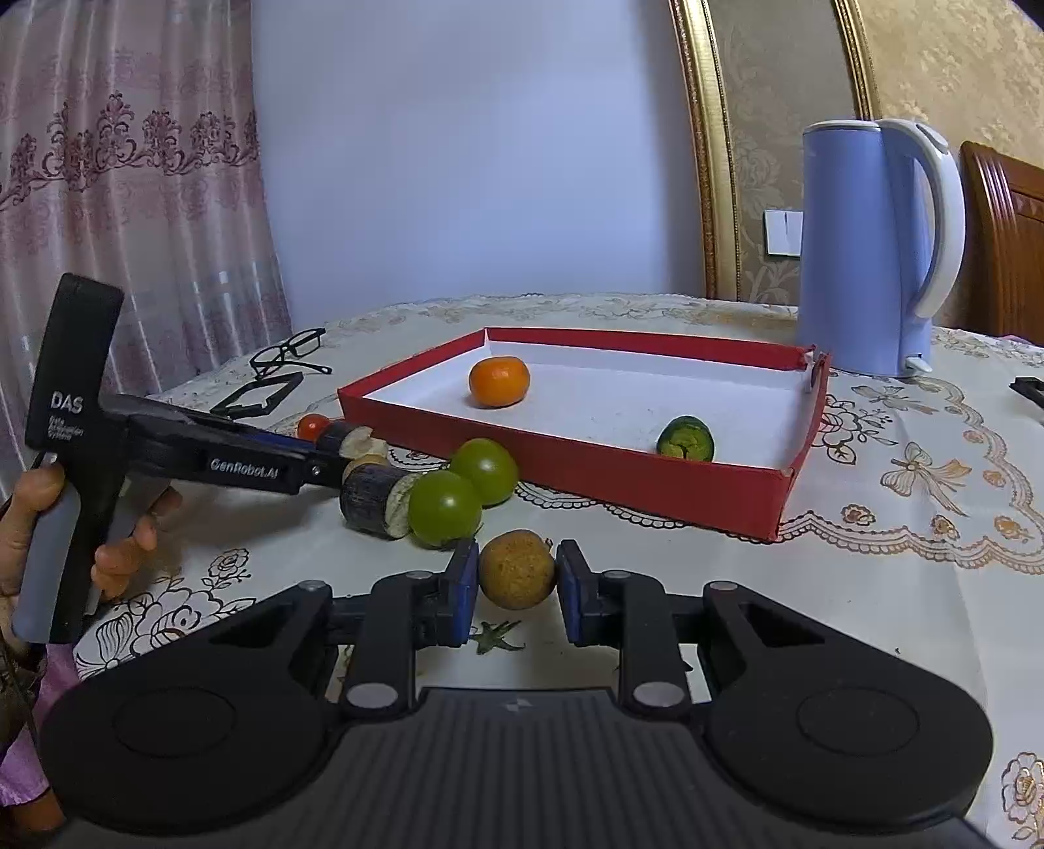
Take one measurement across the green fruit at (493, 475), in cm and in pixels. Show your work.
Actual size ≈ 3.5 cm
Edge pixels: (463, 444), (510, 494)
Apparent size = √((510 - 463)² + (494 - 444)²) = 69 px
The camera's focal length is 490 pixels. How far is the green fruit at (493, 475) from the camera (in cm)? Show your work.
Distance from the camera = focal length × actual size / apparent size = 490 × 3.5 / 69 = 24.9 cm
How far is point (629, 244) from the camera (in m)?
0.997
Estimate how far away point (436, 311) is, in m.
0.797
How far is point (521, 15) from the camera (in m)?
0.823
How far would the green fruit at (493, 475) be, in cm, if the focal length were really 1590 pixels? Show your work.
Distance from the camera = focal length × actual size / apparent size = 1590 × 3.5 / 69 = 80.7 cm
